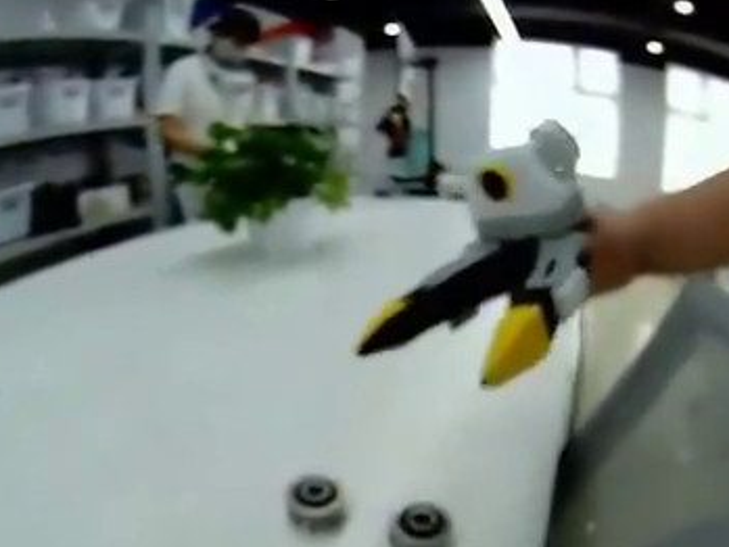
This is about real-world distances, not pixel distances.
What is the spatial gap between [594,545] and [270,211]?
79.0 cm

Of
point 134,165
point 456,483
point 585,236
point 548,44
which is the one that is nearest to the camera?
point 585,236

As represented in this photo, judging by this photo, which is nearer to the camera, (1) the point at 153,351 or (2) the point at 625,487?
(2) the point at 625,487

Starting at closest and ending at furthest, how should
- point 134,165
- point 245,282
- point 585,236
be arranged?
point 585,236
point 245,282
point 134,165

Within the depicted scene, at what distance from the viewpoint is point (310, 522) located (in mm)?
254

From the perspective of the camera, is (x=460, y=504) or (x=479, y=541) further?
(x=460, y=504)

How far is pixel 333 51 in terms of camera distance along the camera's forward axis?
415.5cm

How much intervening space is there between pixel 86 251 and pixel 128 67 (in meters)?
1.267

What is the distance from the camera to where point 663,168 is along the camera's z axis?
4225 mm

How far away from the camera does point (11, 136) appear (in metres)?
1.531

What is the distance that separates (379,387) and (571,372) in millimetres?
236

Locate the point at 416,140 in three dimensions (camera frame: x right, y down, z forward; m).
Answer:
(0.276, -0.700, 2.252)

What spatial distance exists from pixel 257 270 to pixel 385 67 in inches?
192.28

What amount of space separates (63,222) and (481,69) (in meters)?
4.739

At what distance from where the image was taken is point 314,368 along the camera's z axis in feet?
1.578

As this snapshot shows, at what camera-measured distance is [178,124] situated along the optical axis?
161.0 cm

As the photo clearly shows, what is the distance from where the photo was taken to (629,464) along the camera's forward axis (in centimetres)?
27.1

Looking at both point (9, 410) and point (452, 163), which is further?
point (452, 163)

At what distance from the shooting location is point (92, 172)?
2.430m

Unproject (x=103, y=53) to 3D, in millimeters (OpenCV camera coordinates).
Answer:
(-1480, -1412, 2097)

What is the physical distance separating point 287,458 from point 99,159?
282.6 cm

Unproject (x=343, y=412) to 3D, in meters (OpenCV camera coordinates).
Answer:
(-0.019, 0.128, 0.397)

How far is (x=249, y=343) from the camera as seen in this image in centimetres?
54.0
